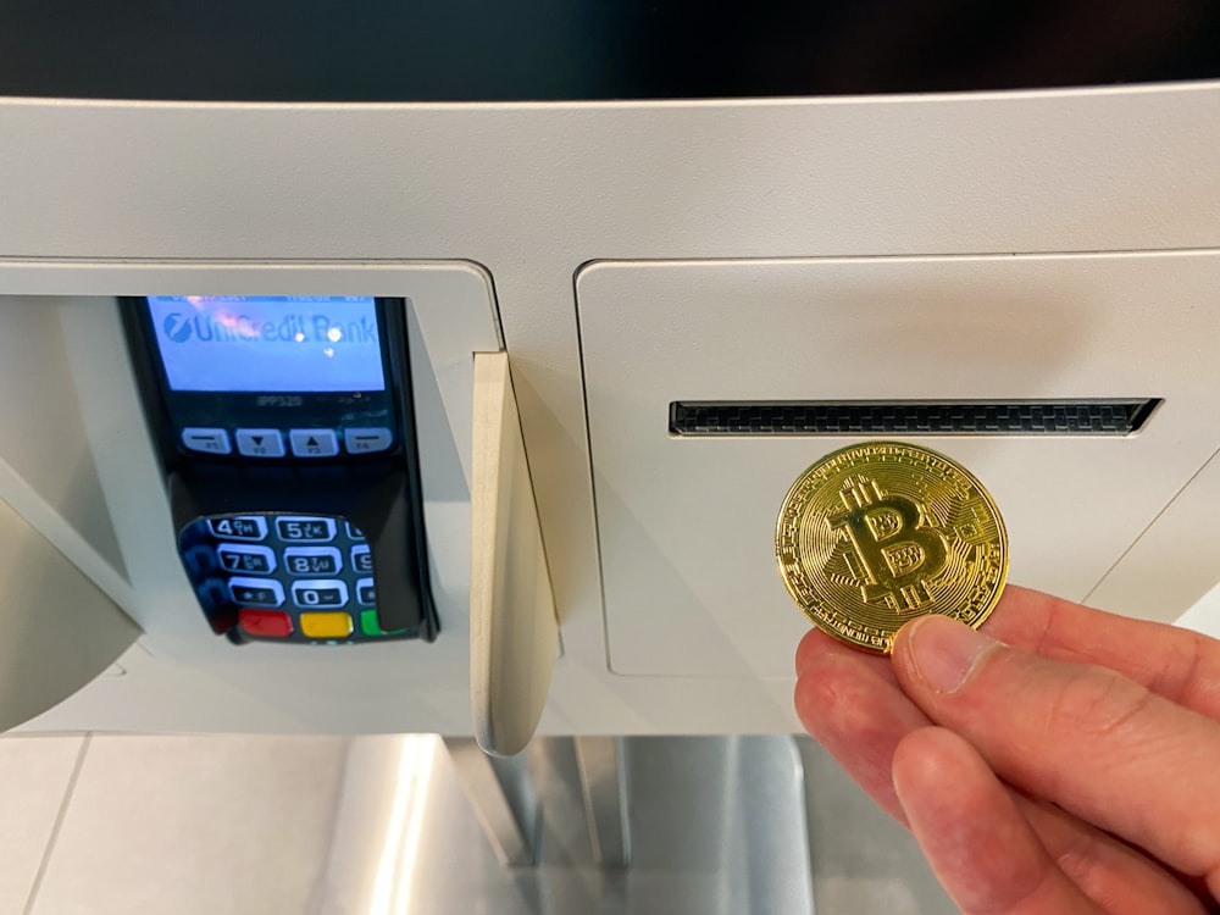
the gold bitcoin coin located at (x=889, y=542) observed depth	21.3 cm
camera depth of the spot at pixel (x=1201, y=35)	16.8 cm
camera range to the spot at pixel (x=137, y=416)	24.9 cm
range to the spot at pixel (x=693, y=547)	23.9 cm
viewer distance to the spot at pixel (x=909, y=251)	18.6 cm
